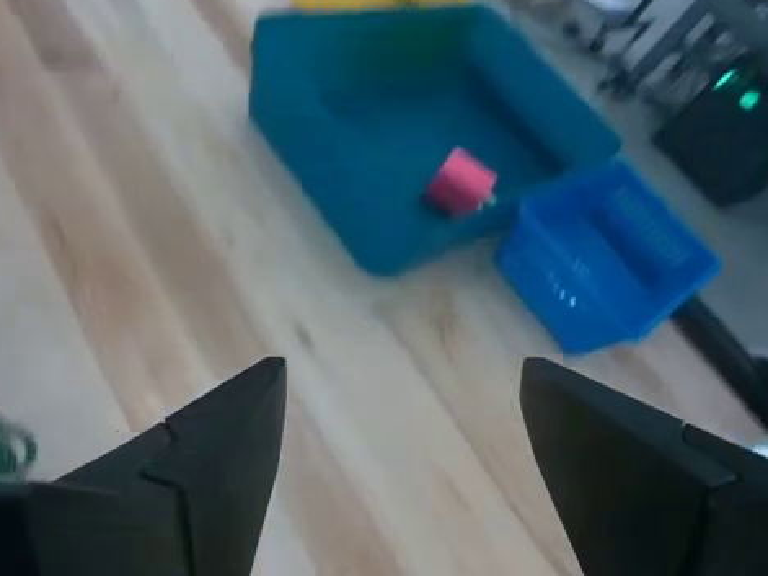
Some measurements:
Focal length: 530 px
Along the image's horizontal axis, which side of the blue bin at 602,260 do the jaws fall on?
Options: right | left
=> left
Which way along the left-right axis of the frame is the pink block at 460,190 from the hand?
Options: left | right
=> right
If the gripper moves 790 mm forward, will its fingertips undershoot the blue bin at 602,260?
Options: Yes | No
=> No
